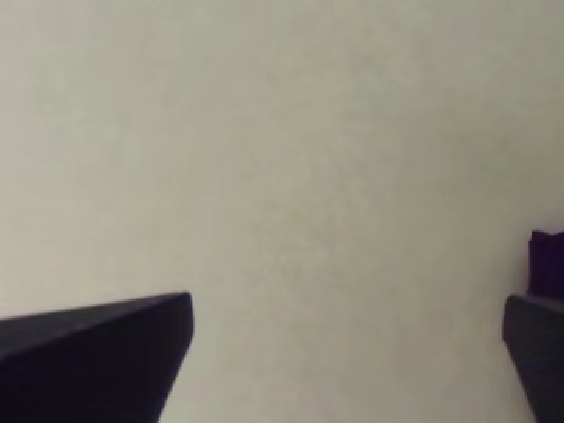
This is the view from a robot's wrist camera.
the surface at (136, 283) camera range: 27 centimeters
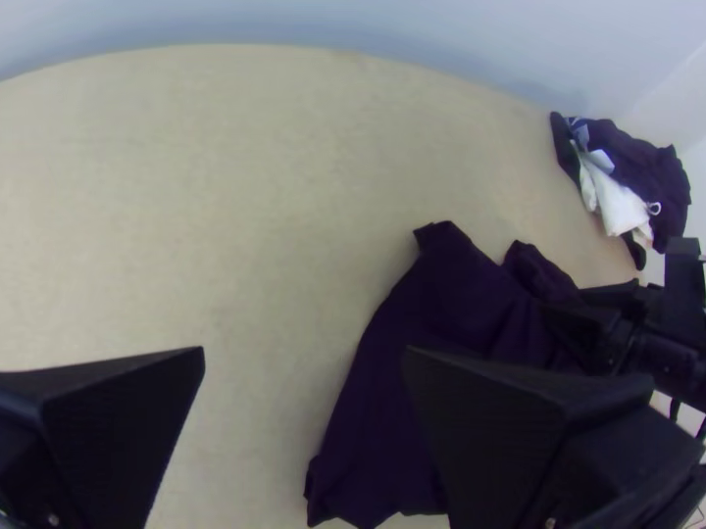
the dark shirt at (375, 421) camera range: 23 centimeters
